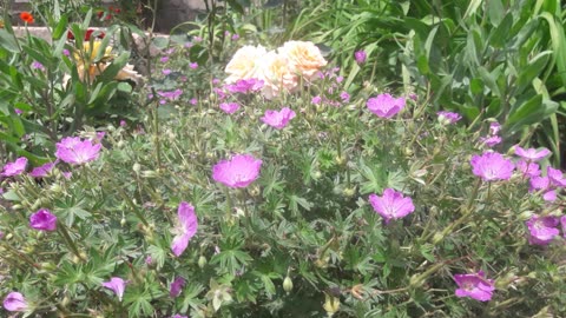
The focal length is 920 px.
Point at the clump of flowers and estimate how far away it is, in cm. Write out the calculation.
Location: (276, 66)
Edge pixels: (225, 71), (326, 61)
Size in the image = √((326 − 225)² + (71 − 61)²) = 101 px
Real size ≈ 18.6 cm
Distance from the camera = focal length × real size ÷ size in the image = 920 × 18.6 ÷ 101 = 169.4 cm
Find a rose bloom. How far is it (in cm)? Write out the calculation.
Location: (303, 58)
Edge pixels: (284, 44), (320, 68)
Size in the image = √((320 − 284)² + (68 − 44)²) = 43 px
Real size ≈ 8.1 cm
Distance from the camera = focal length × real size ÷ size in the image = 920 × 8.1 ÷ 43 = 173.3 cm
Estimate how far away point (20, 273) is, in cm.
122.9
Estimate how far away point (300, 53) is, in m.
1.724
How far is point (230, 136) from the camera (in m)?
1.290
